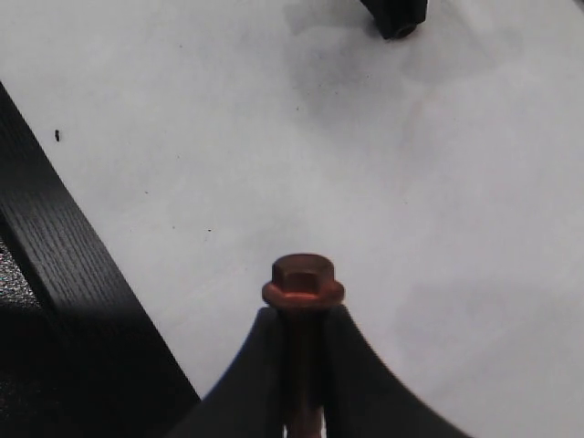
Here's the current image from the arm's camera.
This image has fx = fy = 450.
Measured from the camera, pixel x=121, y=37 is 32 centimeters away.
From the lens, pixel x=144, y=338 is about 29 centimeters away.
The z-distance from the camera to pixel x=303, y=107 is 32 centimeters.
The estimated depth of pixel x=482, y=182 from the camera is 33 centimeters.
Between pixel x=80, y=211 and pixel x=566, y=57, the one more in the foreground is pixel x=80, y=211.
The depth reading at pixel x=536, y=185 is 33 centimeters.
